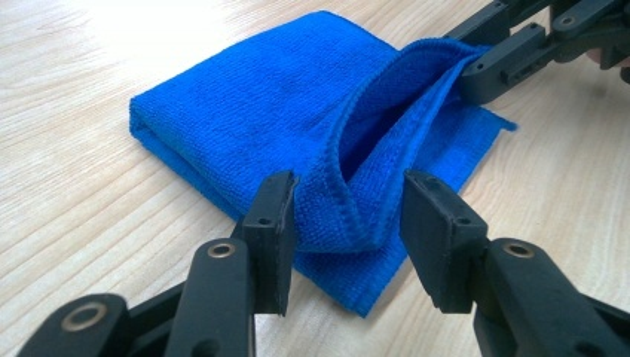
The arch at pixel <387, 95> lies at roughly 15.2 centimetres from the camera.
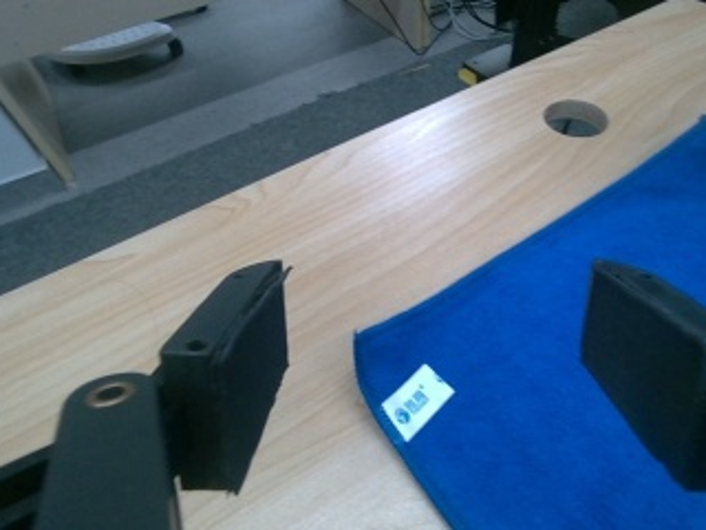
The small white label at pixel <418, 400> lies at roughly 23.3 centimetres from the camera.
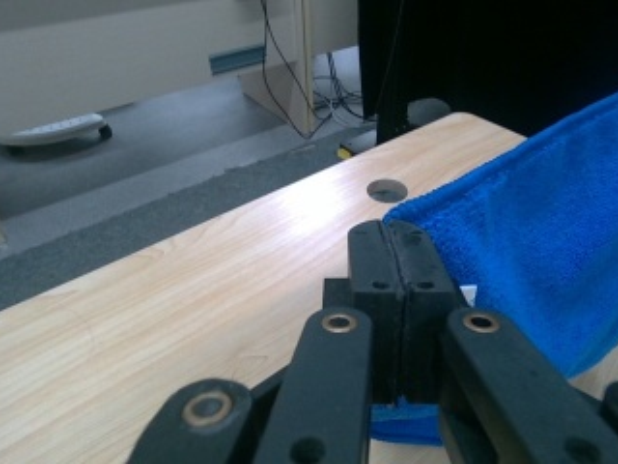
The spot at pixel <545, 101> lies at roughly 128.0 centimetres from the camera.
